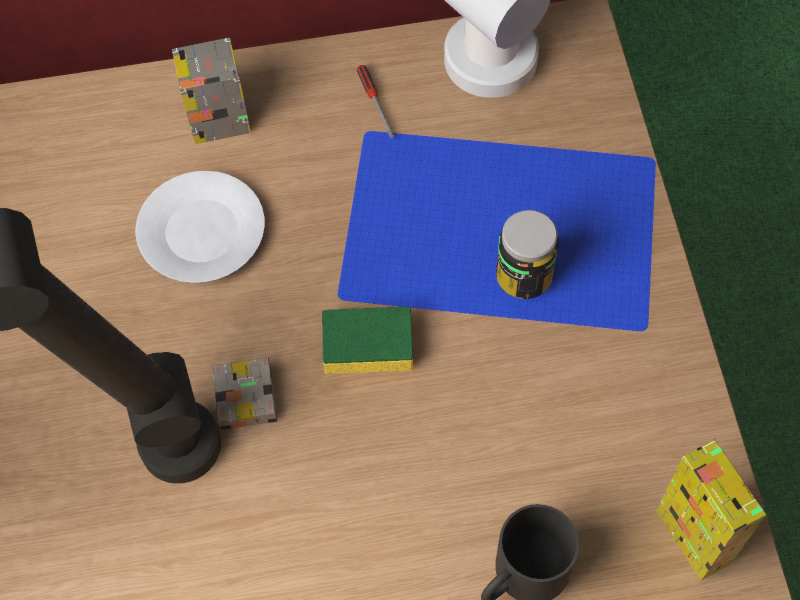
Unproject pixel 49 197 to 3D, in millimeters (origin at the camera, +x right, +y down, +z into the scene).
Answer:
(-457, -134, 1729)

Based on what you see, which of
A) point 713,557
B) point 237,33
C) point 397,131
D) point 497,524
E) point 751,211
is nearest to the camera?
point 713,557

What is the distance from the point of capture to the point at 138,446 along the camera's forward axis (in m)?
1.533

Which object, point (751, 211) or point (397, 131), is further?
point (751, 211)

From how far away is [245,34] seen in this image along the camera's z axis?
210.7 cm

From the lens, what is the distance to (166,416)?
54.91 inches

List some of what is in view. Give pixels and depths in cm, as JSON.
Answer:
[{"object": "mug", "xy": [534, 554], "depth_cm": 149.7}, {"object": "jar", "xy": [527, 254], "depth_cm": 155.2}]

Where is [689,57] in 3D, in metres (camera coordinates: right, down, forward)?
(0.615, -0.515, 2.819)

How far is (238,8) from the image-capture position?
2.049 meters

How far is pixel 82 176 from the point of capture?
1743 millimetres

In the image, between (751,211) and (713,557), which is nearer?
(713,557)

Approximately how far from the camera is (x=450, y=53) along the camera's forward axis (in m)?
1.779

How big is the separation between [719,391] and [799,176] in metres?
1.226

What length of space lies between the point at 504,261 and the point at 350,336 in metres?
0.205

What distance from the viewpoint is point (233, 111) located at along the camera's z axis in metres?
1.718

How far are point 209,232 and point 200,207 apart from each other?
0.131ft

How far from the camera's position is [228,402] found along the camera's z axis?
156.2 cm

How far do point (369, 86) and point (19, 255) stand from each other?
2.538 feet
